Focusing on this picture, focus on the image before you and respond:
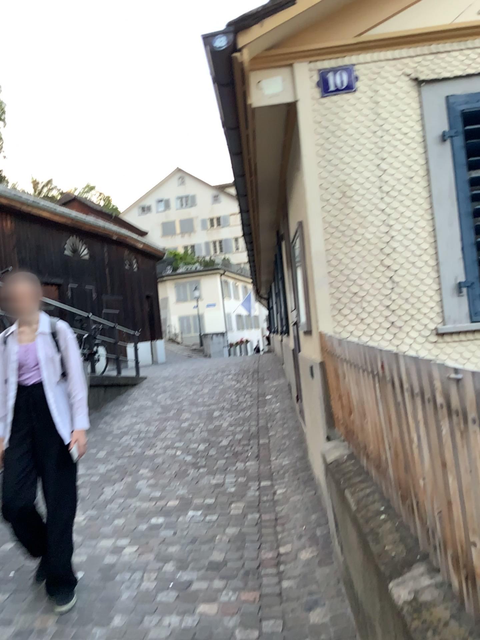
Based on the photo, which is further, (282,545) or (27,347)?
(282,545)

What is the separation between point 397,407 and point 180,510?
284 cm

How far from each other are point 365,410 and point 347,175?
5.24 feet

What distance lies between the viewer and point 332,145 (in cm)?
306

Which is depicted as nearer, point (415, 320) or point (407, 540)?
point (407, 540)

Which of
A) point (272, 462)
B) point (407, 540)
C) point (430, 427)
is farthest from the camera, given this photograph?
point (272, 462)

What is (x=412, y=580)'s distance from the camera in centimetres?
142

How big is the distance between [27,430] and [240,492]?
1.95 meters

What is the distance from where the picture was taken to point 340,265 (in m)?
3.05

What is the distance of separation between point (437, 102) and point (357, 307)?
1.23 meters

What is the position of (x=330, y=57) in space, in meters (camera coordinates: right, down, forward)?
(0.53, -1.48, 3.07)

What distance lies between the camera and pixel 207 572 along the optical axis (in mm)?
2965

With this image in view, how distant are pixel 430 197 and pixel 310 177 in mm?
681

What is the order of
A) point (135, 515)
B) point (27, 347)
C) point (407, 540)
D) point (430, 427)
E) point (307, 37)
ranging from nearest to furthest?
point (430, 427) < point (407, 540) < point (27, 347) < point (307, 37) < point (135, 515)

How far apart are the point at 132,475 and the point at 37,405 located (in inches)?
92.1

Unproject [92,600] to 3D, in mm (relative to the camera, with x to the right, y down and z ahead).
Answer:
(-767, 1504, 2785)

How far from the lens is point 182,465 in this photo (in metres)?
4.99

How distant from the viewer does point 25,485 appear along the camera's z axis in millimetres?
2744

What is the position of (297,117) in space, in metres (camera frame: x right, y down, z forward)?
(0.35, -1.16, 3.16)

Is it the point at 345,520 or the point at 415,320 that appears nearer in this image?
the point at 345,520

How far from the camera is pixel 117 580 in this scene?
2969mm

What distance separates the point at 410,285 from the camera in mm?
2992

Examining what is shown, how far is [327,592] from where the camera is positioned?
261 cm
